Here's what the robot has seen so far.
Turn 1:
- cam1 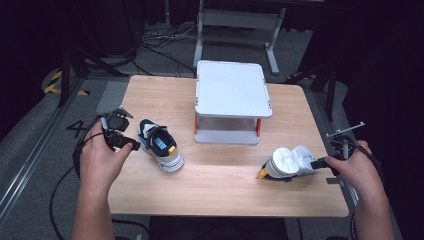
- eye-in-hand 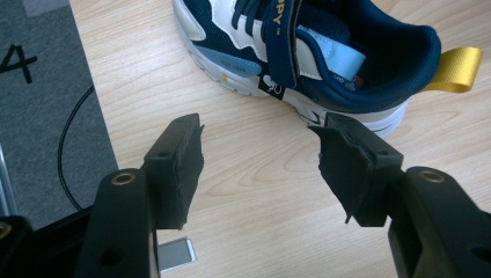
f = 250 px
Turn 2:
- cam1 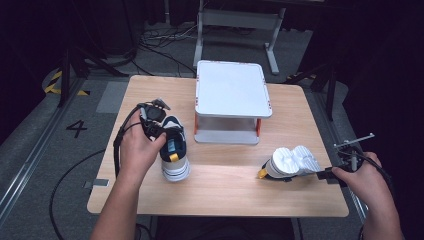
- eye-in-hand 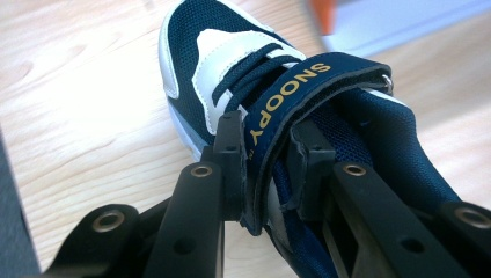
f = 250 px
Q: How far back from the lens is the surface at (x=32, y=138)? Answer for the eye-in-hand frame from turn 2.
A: about 22.1 centimeters
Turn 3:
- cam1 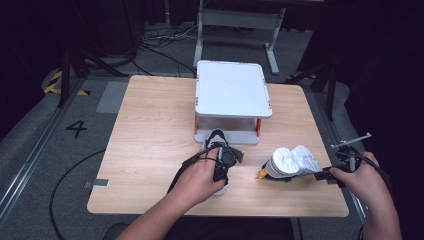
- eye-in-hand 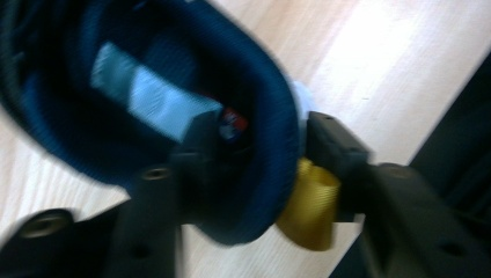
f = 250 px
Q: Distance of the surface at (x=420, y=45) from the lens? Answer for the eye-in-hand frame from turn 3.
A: about 15.2 centimeters
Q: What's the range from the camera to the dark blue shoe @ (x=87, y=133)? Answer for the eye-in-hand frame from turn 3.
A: about 12.5 centimeters
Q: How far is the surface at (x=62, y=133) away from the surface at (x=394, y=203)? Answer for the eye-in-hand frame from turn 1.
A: about 104.4 centimeters
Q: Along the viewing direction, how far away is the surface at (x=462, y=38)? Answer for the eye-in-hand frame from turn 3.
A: about 15.0 centimeters
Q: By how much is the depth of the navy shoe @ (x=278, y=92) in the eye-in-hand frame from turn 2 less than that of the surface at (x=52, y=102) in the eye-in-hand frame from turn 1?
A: 77.3 centimeters
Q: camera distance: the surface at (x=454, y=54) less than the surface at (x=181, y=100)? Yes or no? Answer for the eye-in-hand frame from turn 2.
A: no
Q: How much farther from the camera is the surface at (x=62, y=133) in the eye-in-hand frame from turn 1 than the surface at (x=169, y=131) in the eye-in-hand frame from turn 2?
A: 63.7 centimeters
